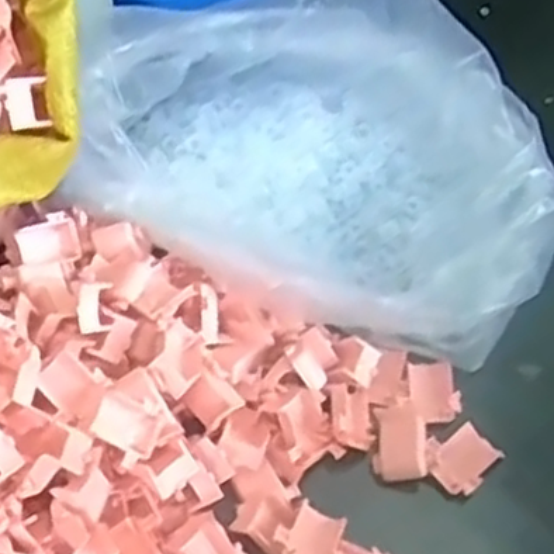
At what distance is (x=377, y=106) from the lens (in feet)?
1.68

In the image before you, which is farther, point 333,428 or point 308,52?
point 308,52

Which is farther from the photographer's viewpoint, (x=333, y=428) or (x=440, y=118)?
(x=440, y=118)

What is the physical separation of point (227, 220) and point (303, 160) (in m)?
0.08

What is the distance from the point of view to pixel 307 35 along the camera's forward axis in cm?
49.7

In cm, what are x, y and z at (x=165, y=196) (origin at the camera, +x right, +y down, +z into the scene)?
(-5.2, -3.7, 43.9)

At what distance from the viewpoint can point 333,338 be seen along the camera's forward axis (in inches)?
17.89

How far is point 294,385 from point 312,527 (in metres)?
0.06

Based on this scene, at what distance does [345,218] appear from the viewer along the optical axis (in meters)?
0.50

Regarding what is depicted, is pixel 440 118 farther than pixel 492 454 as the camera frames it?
Yes

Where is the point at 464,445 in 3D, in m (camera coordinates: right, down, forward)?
(0.084, 0.076, 0.428)

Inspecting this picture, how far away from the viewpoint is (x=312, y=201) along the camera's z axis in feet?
1.63

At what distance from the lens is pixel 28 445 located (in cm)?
36.7

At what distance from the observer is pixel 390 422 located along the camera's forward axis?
0.43m

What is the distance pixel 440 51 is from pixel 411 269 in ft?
0.35

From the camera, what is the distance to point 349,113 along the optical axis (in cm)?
51.7

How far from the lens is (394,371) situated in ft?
1.46

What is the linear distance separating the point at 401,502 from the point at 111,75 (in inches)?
9.65

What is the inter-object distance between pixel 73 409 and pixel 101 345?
0.118 ft

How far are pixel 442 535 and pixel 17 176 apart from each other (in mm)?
243

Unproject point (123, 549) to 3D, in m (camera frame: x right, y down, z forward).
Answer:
(-0.063, 0.111, 0.375)
